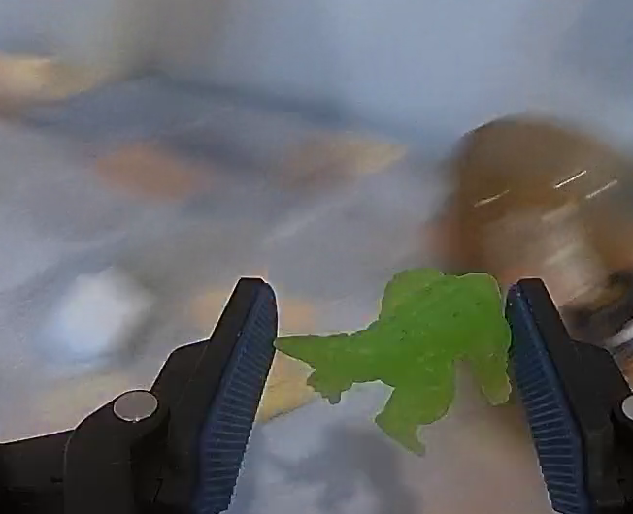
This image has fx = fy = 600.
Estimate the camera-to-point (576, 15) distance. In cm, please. 38.1
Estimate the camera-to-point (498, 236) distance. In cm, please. 34.6
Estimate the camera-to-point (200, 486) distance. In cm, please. 7.6
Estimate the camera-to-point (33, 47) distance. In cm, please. 35.9
